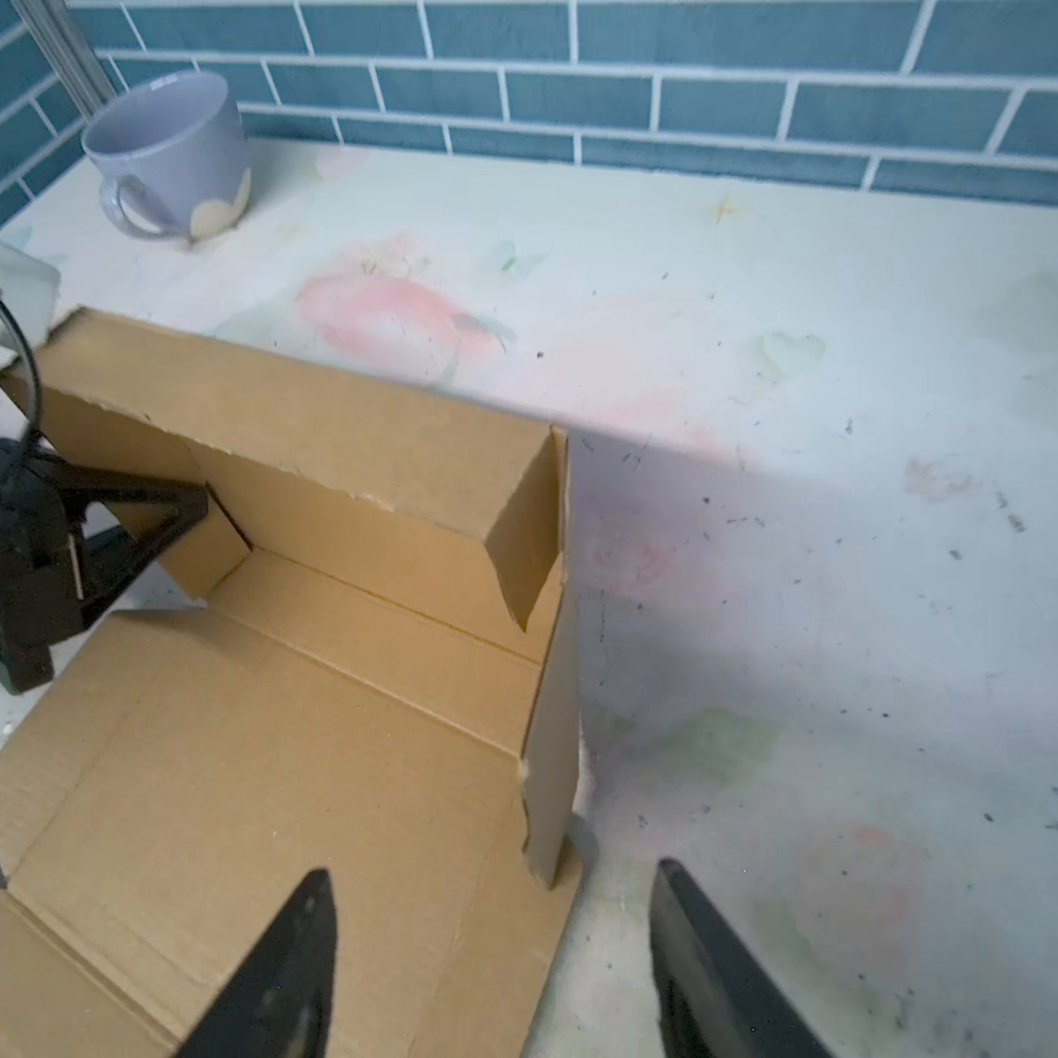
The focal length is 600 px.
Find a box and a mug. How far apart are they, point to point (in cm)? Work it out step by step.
Box: pixel (339, 721), depth ≈ 27.9 cm
Mug: pixel (197, 204), depth ≈ 47.4 cm
Offset across the image ≈ 37.1 cm
Depth offset = 47.4 − 27.9 = 19.5 cm
Distance = √(offset across the image² + depth offset²) = √(37.1² + 19.5²) = 41.9 cm
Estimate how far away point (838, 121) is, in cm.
40.6
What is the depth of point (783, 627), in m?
0.267
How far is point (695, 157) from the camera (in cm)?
46.1
